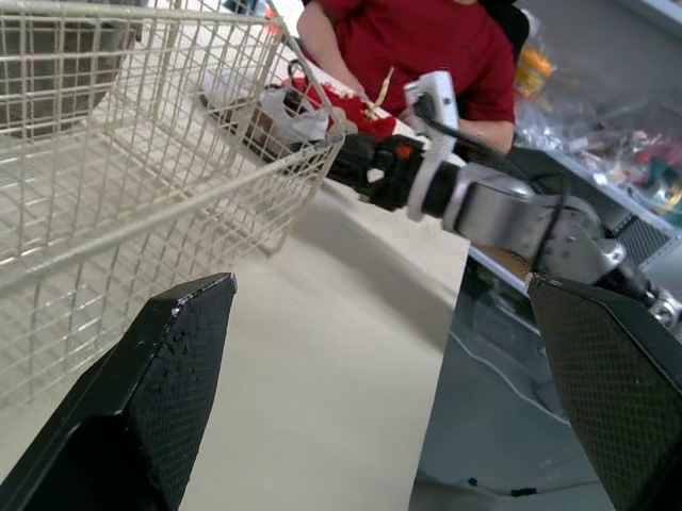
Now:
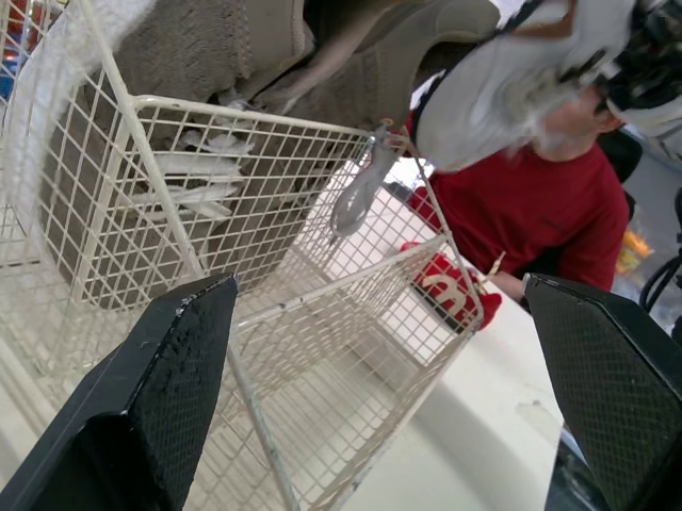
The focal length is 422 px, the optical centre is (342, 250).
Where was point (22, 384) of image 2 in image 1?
out of view
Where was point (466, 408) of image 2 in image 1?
[367, 239]
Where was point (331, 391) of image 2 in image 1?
[200, 246]
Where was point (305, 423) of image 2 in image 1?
[166, 284]
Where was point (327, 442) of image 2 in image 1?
hidden
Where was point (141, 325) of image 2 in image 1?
on the gripper
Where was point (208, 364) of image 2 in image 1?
on the gripper
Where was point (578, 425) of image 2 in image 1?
on the gripper
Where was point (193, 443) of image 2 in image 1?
on the gripper
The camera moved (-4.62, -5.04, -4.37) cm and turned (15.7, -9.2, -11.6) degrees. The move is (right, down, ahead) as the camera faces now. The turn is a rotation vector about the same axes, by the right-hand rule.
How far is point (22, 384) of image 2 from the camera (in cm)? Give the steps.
In image 1: out of view, so can't triangulate
Depth: about 21.4 cm
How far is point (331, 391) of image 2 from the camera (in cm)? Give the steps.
In image 1: (200, 246)
Lens distortion: small
Without the rotation = (200, 246) rotated by (-15.7, 9.2, 11.6) degrees = (261, 340)
Parallax in x = 261 - 331 = -70 px
Pixels from centre = 261 - 342 = -81 px
Depth = (focal length * move right - pixels from centre * move ahead) / parallax = (422 * (-4.62) - (-81) * (-4.37)) / (-70) = (-1949.64 - 353.97) / (-70) = -2303.61 / (-70) = 32.9 cm
